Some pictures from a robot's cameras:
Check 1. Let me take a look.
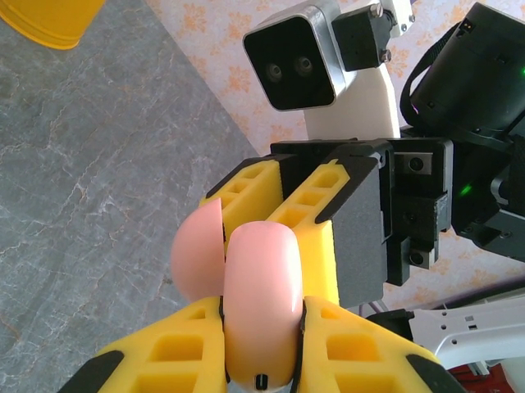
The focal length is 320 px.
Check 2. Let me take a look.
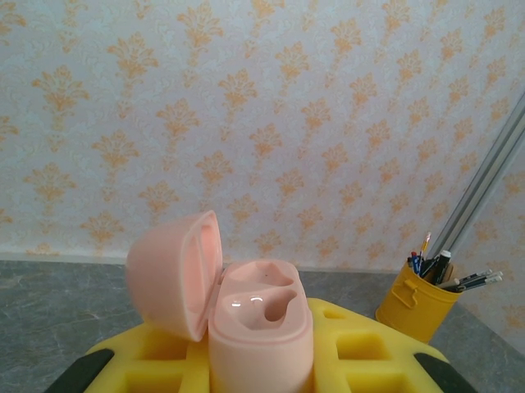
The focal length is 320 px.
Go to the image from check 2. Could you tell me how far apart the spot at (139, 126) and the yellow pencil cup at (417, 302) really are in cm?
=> 48.2 centimetres
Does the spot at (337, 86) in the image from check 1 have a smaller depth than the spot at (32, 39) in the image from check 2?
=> Yes
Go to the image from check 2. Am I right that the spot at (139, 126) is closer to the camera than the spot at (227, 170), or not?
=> Yes
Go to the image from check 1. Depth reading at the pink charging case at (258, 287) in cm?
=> 7.4 centimetres
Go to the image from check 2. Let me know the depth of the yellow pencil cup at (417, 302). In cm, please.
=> 48.8 centimetres
